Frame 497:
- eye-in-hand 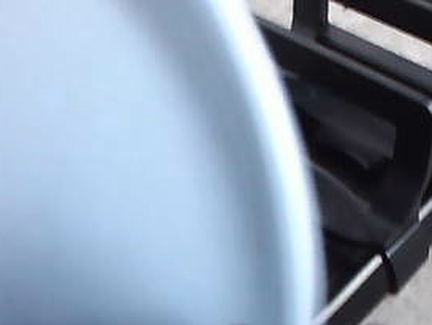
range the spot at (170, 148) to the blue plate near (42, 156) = 4.4 centimetres
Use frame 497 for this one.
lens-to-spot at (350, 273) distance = 26.6 centimetres
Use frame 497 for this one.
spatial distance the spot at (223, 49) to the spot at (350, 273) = 14.5 centimetres
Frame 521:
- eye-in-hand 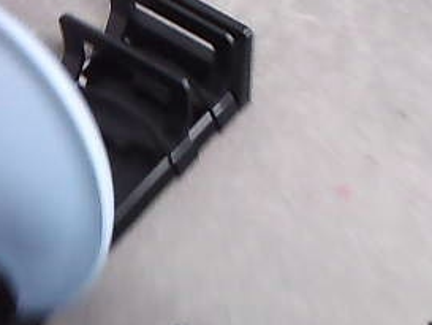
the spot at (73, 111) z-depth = 37.4 centimetres
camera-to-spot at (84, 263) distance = 41.0 centimetres
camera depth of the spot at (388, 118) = 55.6 centimetres
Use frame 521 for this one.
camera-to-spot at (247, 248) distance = 49.5 centimetres
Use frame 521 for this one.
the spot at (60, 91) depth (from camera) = 37.2 centimetres
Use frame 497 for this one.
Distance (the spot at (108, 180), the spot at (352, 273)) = 12.1 centimetres
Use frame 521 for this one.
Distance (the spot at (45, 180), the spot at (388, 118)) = 27.3 centimetres
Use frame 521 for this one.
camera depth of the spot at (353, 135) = 54.8 centimetres
